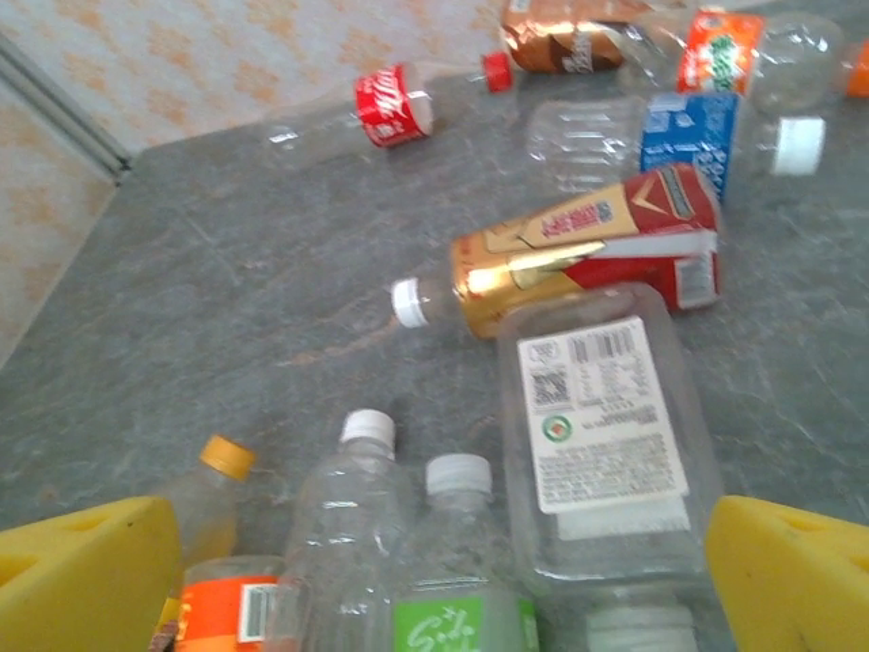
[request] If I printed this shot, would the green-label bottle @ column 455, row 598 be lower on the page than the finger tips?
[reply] Yes
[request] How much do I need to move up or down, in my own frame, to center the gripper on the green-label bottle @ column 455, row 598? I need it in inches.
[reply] down by 4.7
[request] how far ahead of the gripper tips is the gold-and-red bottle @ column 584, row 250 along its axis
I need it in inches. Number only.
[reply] 7.5
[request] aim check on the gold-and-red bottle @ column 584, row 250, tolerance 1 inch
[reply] No
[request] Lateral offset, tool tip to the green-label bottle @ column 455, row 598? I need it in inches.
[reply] right by 0.2
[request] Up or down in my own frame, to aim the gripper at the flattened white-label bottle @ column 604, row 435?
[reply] down
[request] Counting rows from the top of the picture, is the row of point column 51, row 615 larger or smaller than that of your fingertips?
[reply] Larger
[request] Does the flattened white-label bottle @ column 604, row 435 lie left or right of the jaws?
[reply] right
